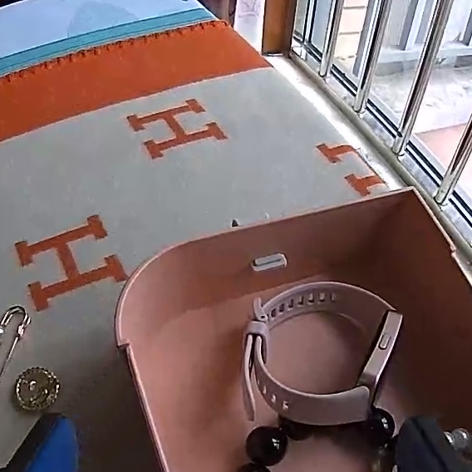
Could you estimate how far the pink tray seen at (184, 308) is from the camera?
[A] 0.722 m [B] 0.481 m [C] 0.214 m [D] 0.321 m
C
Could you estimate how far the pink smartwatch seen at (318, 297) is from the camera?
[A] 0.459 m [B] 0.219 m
B
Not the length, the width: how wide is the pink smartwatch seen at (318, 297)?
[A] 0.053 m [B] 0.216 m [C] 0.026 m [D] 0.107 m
A
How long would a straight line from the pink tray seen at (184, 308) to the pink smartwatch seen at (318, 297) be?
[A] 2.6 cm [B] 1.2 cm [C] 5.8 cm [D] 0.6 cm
C
